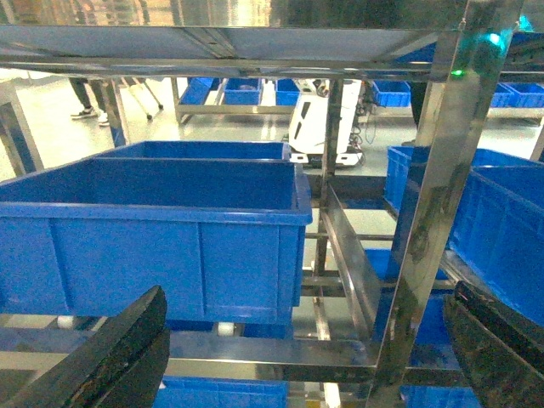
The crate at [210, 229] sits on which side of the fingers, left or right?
left
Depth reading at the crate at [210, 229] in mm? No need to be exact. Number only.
424
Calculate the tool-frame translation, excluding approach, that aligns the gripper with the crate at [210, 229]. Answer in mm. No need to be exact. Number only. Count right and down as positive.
-93, 164
